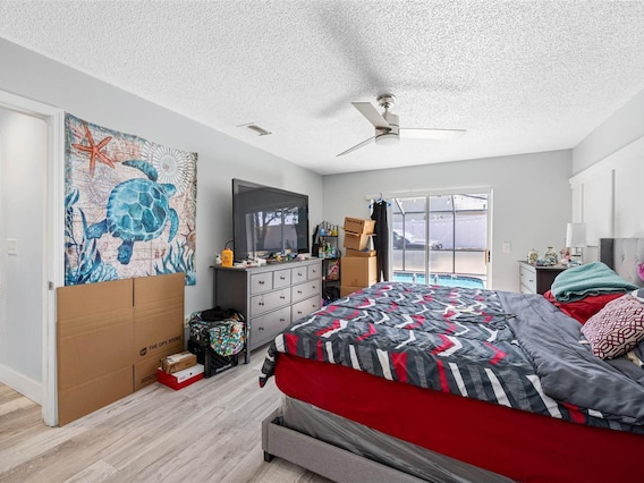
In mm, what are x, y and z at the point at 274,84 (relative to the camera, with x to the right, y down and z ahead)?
(-358, -1213, 2223)

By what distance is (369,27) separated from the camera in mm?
1587

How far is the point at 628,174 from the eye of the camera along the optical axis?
91.8 inches

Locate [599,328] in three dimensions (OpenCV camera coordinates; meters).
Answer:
(1.35, 0.42, 1.33)

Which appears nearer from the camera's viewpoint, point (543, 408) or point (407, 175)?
point (543, 408)

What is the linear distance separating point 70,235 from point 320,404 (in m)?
2.09

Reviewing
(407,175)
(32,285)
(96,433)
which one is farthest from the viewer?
(407,175)

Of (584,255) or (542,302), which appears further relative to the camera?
(584,255)

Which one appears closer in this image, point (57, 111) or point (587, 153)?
point (57, 111)

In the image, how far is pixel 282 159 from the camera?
14.2ft

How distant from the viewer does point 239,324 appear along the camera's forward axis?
283 centimetres

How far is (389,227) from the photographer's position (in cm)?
494

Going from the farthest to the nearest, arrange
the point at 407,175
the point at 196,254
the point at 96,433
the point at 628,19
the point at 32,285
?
the point at 407,175 → the point at 196,254 → the point at 32,285 → the point at 96,433 → the point at 628,19

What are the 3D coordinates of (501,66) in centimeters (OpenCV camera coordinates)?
(123, -120, 190)

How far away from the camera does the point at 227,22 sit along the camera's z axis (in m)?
1.60

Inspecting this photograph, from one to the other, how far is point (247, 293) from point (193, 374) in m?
0.85

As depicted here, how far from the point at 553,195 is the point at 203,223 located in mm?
4492

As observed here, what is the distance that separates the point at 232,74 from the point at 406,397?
7.67ft

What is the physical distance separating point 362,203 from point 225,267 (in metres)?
2.77

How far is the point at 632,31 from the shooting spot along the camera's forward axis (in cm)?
155

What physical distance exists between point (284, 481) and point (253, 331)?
5.53 ft

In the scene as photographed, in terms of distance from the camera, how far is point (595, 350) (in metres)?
1.24

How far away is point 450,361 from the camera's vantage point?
49.2 inches
